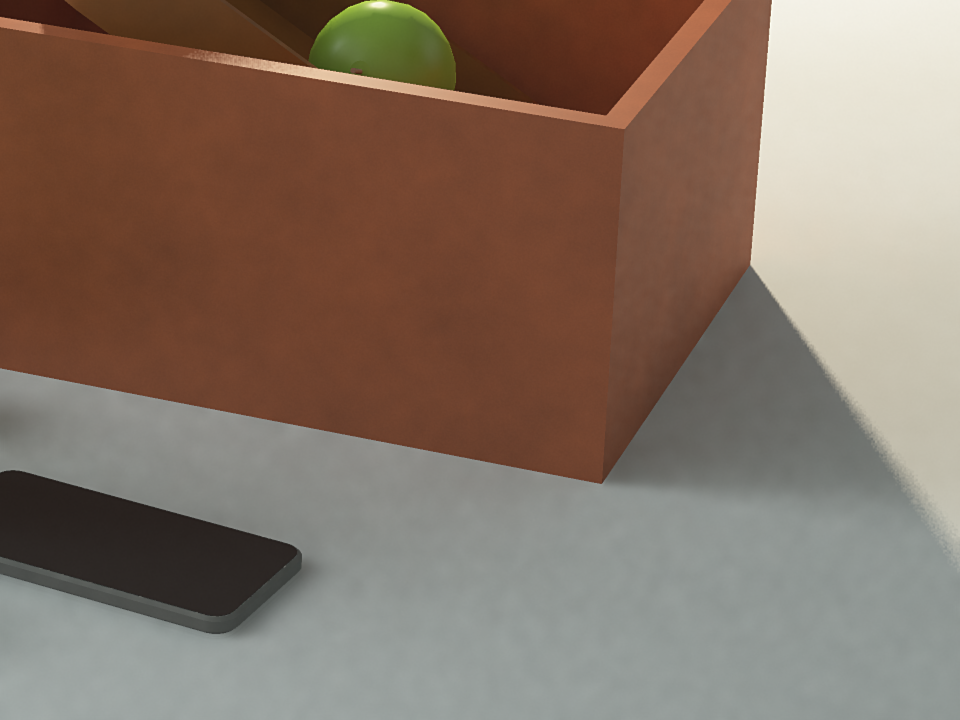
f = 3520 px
Query: What's the additional depth of the point at [951, 290] compared with the point at [307, 655], in feet?
Result: Approx. 1.1 feet.
Query: What's the additional depth of the point at [874, 40] compared with the point at [383, 349], in feet?
Result: Approx. 1.7 feet.
Query: Camera-to-point at [661, 240] range, in feet?
Result: Approx. 5.2 feet.
